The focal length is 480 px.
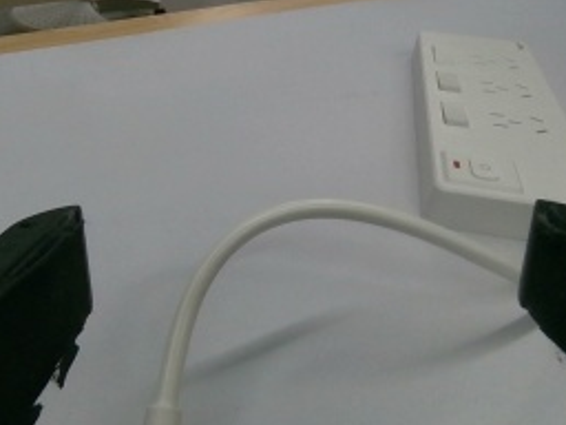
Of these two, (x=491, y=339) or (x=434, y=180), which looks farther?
(x=434, y=180)

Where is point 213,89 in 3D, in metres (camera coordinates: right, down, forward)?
(-0.052, -0.091, 0.352)

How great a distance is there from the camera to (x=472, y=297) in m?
0.223

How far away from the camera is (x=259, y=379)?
0.187 meters

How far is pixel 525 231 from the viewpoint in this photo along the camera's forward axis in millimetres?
245

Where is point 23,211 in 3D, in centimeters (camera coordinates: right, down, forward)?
(-13.7, -0.1, 24.5)

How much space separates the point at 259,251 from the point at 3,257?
0.169 m

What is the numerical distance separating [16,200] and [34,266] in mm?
209

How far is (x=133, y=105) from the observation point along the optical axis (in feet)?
1.082

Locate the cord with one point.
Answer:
[222, 255]

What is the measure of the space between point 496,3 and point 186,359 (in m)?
0.525

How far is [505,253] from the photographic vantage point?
0.243 m

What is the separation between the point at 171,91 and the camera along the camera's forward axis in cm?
34.7

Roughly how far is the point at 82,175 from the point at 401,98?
23.0 cm

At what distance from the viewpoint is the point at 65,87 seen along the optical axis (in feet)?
1.127

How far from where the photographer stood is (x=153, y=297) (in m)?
0.211

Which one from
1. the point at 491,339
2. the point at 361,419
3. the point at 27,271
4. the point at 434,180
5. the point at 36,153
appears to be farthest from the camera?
the point at 36,153

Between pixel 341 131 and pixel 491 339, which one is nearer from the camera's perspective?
pixel 491 339
